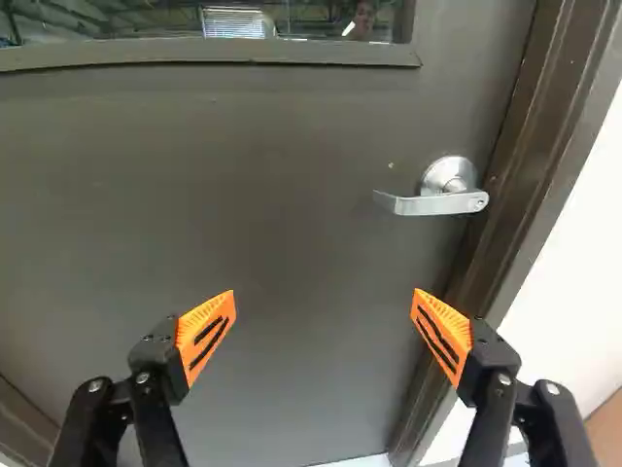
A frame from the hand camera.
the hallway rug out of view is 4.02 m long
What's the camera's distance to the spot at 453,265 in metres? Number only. 0.437
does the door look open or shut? the door looks shut.
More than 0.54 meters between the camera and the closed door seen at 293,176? no
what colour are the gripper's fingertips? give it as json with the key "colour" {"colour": "orange"}
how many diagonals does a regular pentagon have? a regular pentagon has five diagonals.
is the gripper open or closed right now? it's open
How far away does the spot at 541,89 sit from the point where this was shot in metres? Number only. 0.264
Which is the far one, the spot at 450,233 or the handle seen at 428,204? spot at 450,233
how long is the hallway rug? the hallway rug is 4.02 m long.
